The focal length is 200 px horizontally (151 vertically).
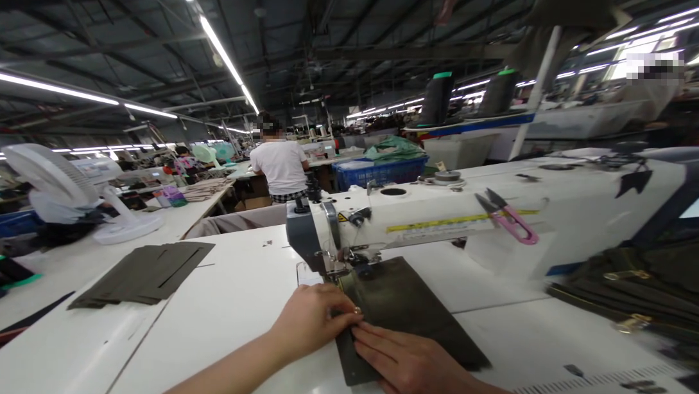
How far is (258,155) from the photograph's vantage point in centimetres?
141.3

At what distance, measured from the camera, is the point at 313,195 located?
0.25 meters

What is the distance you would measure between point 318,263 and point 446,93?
51.9 centimetres

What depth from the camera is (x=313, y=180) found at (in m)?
0.25

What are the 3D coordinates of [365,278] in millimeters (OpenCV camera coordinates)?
(28, 191, 351)

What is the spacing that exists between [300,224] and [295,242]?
3.0cm

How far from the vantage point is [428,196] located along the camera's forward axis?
0.831 ft

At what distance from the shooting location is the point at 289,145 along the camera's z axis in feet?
4.52

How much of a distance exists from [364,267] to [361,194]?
11.9 cm

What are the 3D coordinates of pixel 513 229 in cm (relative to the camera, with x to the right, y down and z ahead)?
(18.3, 5.2, 26.9)

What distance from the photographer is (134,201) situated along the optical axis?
1.04m

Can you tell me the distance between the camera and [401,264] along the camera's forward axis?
1.244 feet

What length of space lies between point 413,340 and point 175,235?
0.89 meters

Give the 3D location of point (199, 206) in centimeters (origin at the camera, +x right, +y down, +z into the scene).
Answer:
(-87.2, 6.6, 102.5)

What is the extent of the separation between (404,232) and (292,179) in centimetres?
129.8

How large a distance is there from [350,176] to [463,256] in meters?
1.18

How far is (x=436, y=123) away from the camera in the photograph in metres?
0.54

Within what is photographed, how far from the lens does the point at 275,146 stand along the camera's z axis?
1.34 metres
